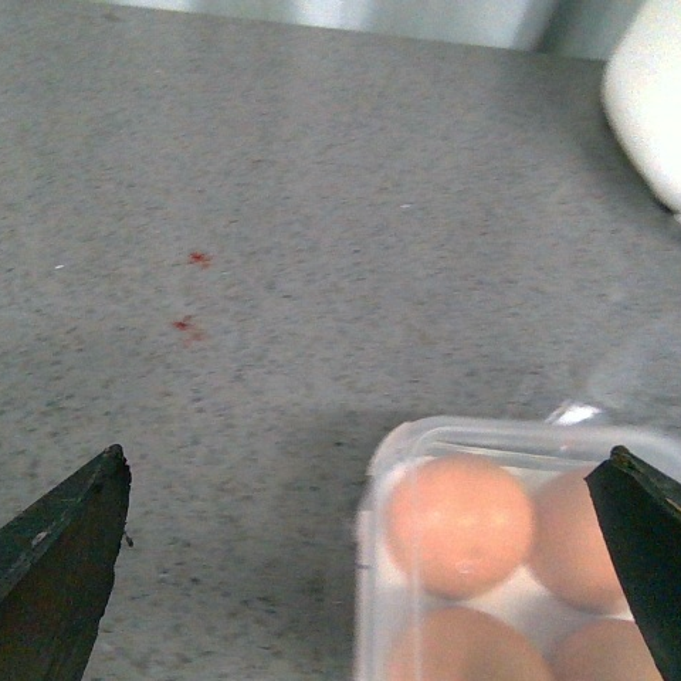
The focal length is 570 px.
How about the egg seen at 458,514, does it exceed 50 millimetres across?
No.
